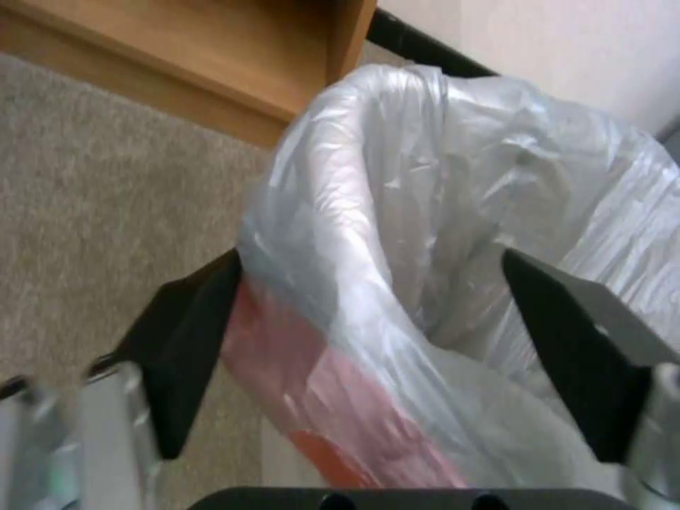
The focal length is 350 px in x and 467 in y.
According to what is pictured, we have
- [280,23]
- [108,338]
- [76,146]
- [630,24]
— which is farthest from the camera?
[630,24]

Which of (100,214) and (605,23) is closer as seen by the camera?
(100,214)

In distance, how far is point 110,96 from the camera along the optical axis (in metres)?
0.413

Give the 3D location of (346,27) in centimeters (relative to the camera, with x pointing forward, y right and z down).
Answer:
(39.0, 0.7, -19.4)

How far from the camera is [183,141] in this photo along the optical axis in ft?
1.399

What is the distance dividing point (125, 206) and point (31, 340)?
0.126 m

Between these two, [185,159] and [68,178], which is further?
[185,159]

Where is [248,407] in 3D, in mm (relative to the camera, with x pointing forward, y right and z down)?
(344, -90, 114)

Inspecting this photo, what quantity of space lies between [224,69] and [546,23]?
63.0cm

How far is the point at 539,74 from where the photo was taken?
2.445ft

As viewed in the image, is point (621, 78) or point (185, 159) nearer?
point (185, 159)

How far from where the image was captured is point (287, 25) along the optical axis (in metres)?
0.489

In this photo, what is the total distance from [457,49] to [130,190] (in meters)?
0.640

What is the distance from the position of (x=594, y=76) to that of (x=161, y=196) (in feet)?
2.862

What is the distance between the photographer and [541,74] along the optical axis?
74.5 centimetres

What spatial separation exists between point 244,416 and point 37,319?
0.196 meters

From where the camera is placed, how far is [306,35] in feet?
1.619

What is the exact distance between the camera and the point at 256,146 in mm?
464

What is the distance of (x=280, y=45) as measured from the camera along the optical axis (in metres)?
0.467

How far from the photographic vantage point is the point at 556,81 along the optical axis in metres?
0.754

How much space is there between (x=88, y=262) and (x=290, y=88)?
0.881 ft

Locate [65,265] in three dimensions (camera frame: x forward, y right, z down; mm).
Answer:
(331, -265, 8)

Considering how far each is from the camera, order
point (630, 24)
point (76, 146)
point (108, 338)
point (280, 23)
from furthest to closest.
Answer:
point (630, 24) → point (280, 23) → point (76, 146) → point (108, 338)
